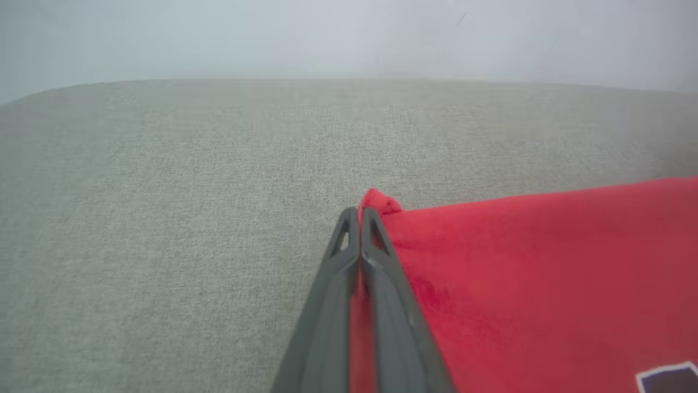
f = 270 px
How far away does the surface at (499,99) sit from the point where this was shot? 0.267 meters
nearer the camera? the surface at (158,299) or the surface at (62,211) the surface at (158,299)
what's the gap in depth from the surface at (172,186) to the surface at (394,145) 0.033 meters
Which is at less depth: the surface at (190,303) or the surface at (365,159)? the surface at (190,303)
